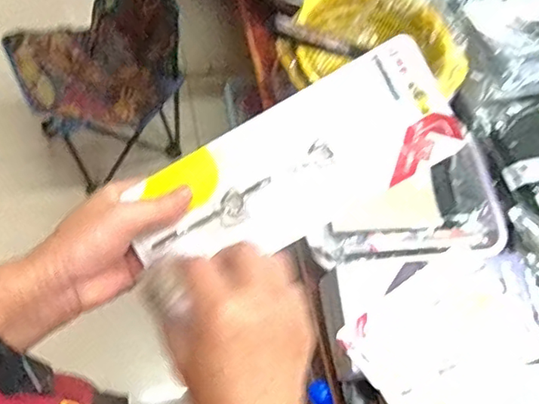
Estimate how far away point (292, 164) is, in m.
0.379
